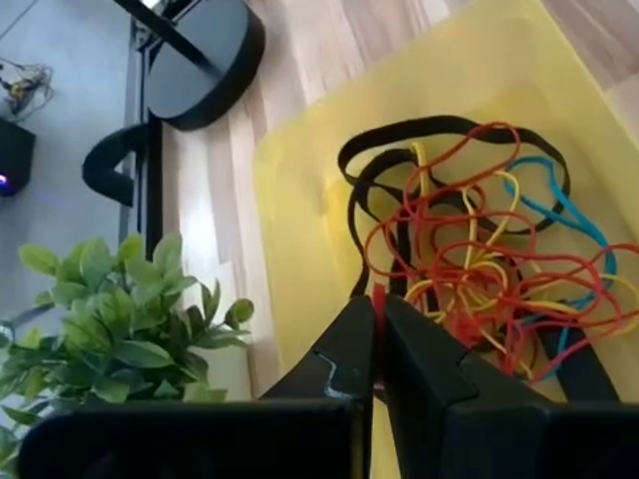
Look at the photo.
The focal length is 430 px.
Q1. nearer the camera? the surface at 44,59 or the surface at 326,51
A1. Measured from the camera, the closer of the surface at 44,59 and the surface at 326,51 is the surface at 326,51.

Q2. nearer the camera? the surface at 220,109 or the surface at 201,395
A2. Measured from the camera, the closer of the surface at 220,109 and the surface at 201,395 is the surface at 201,395.

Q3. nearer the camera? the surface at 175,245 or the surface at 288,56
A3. Measured from the camera, the closer of the surface at 175,245 and the surface at 288,56 is the surface at 175,245.

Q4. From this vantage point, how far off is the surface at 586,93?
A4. The depth of the surface at 586,93 is 9.2 in.

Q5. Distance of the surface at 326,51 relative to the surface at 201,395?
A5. distance from the surface at 201,395 to the surface at 326,51 is roughly 11.8 in

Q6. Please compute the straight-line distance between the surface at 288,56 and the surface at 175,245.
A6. The segment joining the surface at 288,56 and the surface at 175,245 has a length of 9.5 in.

